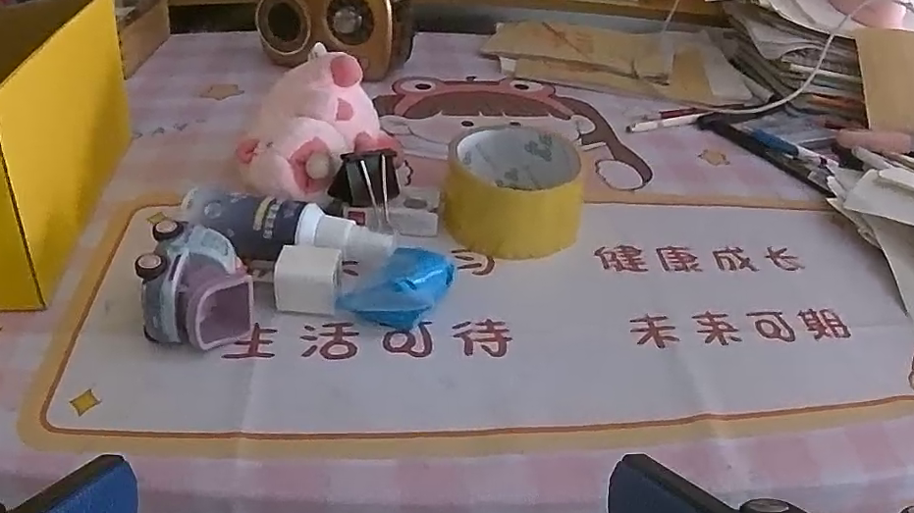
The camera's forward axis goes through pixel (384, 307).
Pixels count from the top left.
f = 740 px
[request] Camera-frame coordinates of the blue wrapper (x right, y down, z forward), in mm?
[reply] 16, 4, 330
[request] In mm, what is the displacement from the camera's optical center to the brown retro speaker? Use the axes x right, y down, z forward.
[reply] -28, -220, 577
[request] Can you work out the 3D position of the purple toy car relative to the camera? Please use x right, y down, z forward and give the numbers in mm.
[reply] -76, 5, 309
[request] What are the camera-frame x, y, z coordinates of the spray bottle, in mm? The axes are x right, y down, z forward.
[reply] -52, -33, 367
